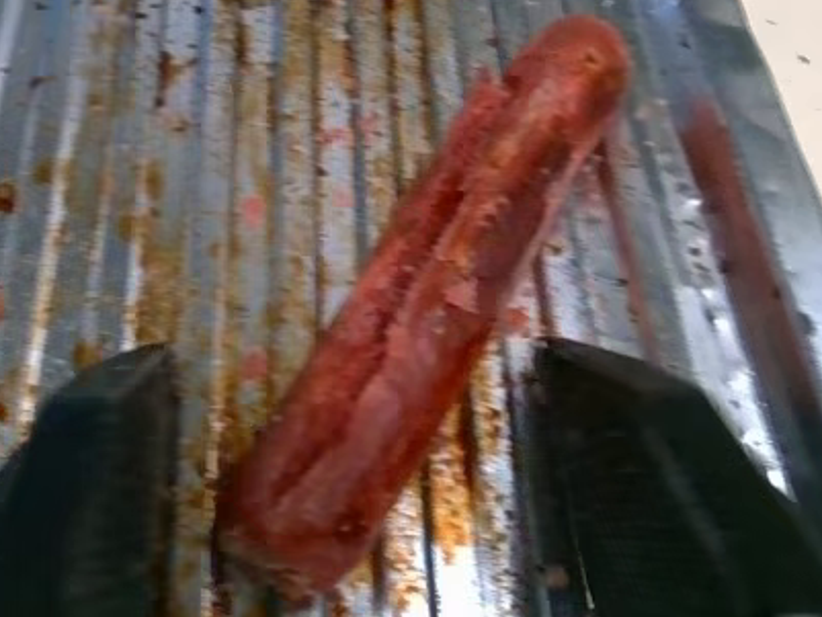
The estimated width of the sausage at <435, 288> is 1.7 cm.
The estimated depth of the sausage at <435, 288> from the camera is 9.6 cm.
